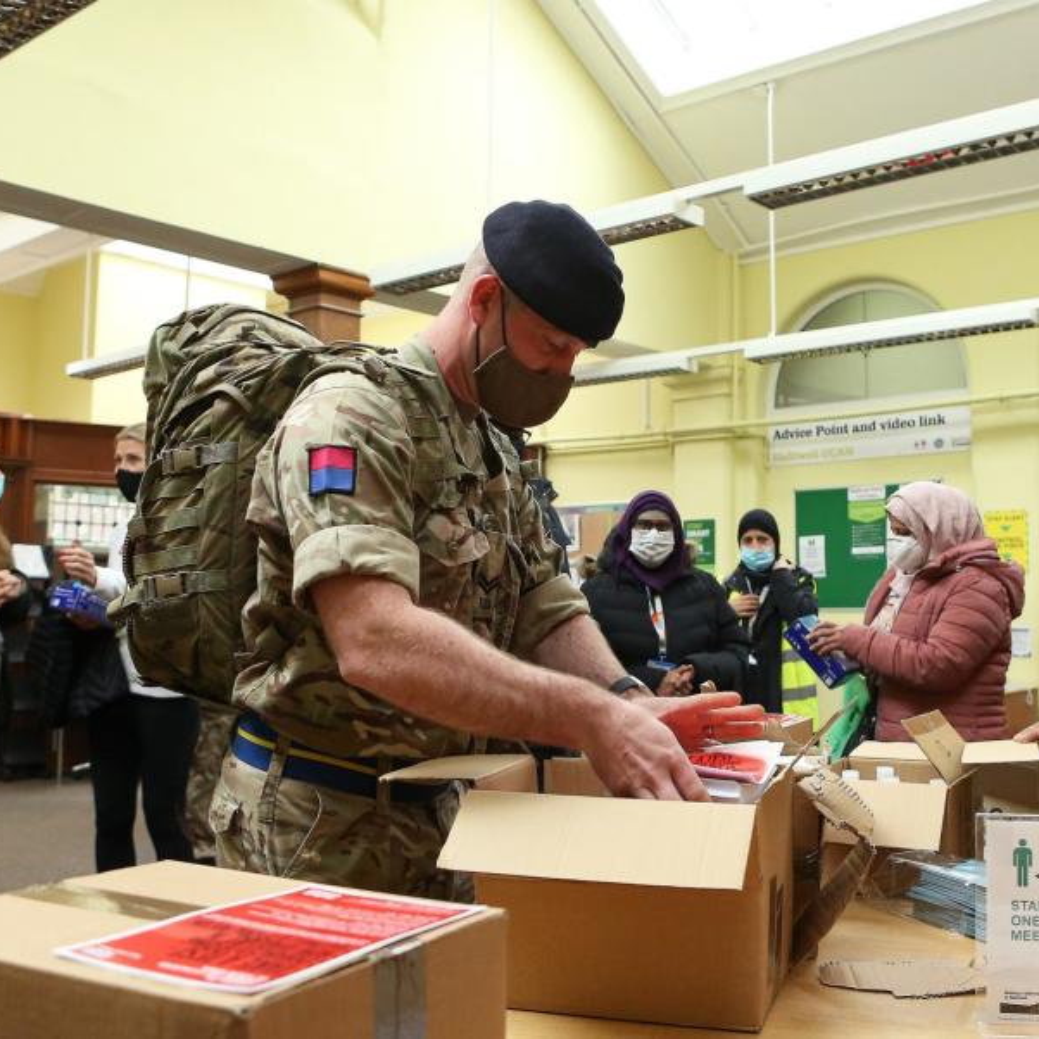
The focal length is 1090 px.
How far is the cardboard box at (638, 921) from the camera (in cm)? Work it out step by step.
Edges: (441, 866), (791, 866)
Actual span ≈ 29.6 cm
Span in pixels = 791 - 441 = 350 px
Depth = focal length * actual span / span in pixels = 1090 * 29.6 / 350 = 92.2 cm
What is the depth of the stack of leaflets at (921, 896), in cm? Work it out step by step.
Edges: (871, 880), (985, 880)
Actual span ≈ 13.2 cm
Span in pixels = 985 - 871 = 114 px
Depth = focal length * actual span / span in pixels = 1090 * 13.2 / 114 = 126.2 cm
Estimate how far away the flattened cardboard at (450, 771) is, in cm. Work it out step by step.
Edges: (382, 776), (538, 776)
Actual span ≈ 14.9 cm
Span in pixels = 538 - 382 = 156 px
Depth = focal length * actual span / span in pixels = 1090 * 14.9 / 156 = 104.1 cm
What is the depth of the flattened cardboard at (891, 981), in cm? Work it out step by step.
Edges: (818, 978), (984, 978)
Actual span ≈ 16.3 cm
Span in pixels = 984 - 818 = 166 px
Depth = focal length * actual span / span in pixels = 1090 * 16.3 / 166 = 107.0 cm
